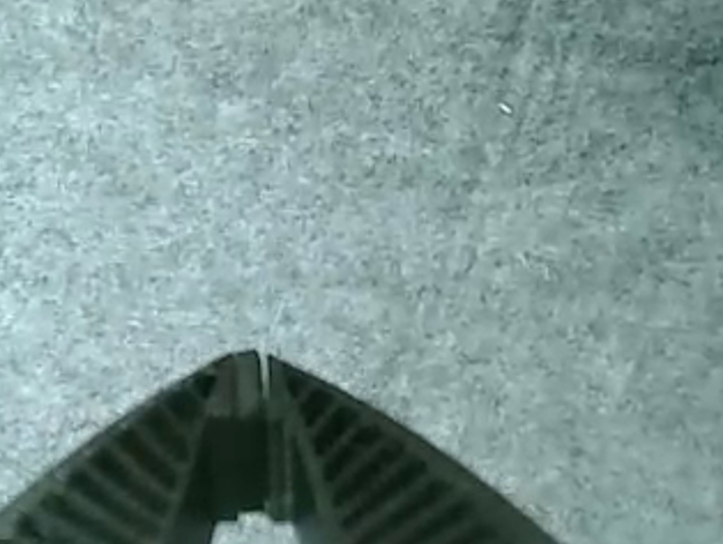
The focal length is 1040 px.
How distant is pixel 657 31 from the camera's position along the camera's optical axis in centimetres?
24.2

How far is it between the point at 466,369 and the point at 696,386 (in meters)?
0.055

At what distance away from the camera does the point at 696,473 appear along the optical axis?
0.259 metres

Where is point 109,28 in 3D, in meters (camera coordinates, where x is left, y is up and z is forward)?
(0.063, 0.061, 0.255)

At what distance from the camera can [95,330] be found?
0.270 meters

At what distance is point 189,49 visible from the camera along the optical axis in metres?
0.254

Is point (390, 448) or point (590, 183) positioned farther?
point (590, 183)

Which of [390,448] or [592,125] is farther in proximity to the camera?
[592,125]

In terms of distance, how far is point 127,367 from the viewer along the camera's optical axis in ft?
0.889

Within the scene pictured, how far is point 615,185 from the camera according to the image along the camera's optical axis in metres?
0.249

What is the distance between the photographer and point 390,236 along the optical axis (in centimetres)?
25.7

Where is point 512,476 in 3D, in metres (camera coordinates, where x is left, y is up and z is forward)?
(-0.037, -0.050, 0.264)

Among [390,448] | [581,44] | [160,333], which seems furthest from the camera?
[160,333]

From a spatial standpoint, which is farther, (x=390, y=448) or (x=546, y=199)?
(x=546, y=199)

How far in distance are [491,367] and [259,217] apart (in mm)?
69

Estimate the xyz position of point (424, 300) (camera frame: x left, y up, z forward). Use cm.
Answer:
(-1.6, -0.7, 25.9)

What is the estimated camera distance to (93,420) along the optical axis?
0.901ft

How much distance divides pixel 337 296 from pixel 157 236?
0.159 feet

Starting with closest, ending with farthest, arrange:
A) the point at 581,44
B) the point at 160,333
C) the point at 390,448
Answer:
the point at 390,448
the point at 581,44
the point at 160,333

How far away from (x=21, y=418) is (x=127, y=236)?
0.058 m

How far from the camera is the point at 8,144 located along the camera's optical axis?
0.865 feet

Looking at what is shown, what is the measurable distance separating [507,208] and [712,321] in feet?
0.181

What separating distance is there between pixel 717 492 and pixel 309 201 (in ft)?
0.398
